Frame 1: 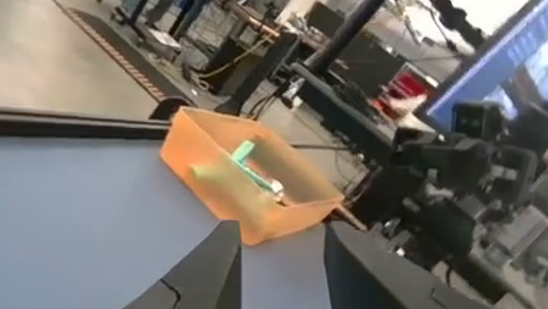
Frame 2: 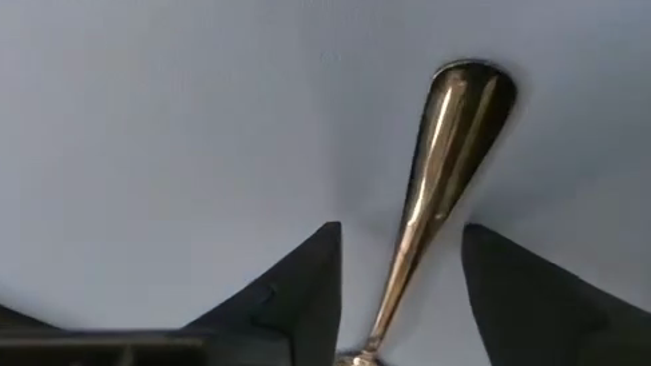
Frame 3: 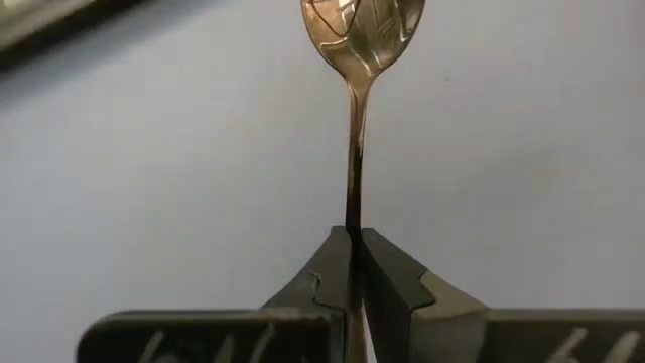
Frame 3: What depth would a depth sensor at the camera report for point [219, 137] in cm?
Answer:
roughly 15.9 centimetres
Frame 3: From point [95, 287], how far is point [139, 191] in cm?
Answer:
roughly 5.5 centimetres
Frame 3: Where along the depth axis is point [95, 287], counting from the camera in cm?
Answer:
roughly 16.6 centimetres
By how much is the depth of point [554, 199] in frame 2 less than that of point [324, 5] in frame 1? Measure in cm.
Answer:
469.1 centimetres
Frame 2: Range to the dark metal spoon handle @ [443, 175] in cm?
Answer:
roughly 9.3 centimetres
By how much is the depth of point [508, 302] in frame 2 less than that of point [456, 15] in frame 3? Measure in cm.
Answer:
6.8 centimetres
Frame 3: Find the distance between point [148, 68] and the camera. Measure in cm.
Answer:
roughly 16.7 centimetres
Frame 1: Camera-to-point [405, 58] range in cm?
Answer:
roughly 362.4 centimetres
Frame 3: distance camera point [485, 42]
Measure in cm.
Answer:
roughly 14.3 centimetres
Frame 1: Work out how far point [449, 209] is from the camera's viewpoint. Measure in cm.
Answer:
roughly 72.7 centimetres
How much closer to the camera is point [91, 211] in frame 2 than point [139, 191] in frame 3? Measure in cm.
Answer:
2.4 centimetres
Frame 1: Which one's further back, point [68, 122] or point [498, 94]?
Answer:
point [498, 94]
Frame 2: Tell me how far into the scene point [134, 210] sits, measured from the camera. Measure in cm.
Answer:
roughly 13.4 centimetres
